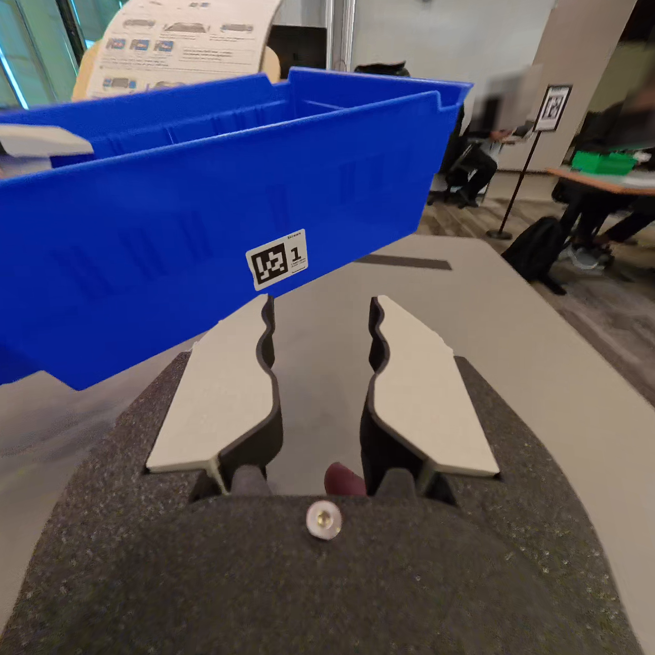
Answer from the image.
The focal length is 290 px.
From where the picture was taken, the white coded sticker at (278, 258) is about 0.18 m away.
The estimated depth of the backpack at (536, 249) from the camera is 2.08 m.
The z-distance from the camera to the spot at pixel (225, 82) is 0.26 m.
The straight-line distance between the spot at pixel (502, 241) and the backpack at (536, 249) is 0.84 m.
